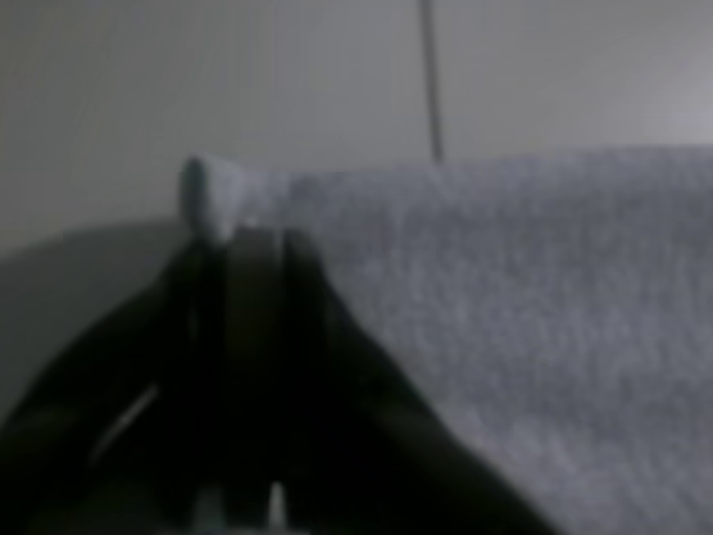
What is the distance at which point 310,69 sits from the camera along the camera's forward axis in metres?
0.15

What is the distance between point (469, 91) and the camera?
0.16 m

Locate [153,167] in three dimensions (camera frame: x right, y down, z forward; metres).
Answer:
(-0.041, -0.020, 0.136)

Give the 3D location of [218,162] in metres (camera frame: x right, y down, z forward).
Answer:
(-0.028, -0.021, 0.137)

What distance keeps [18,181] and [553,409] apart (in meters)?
0.12

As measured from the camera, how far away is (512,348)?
145mm

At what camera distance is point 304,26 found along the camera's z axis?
149 mm

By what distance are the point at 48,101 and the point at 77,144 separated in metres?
0.01

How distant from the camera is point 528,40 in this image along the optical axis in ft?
0.54

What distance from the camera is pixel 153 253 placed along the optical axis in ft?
0.44

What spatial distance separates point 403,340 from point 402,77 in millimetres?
57

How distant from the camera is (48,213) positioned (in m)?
0.13

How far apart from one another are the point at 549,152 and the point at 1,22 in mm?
117

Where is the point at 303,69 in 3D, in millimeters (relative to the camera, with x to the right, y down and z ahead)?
(-12, -41, 148)

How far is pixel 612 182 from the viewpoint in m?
0.16

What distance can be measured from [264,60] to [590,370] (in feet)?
0.30

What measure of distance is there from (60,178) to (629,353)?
0.392 ft

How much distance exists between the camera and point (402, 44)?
0.15 m
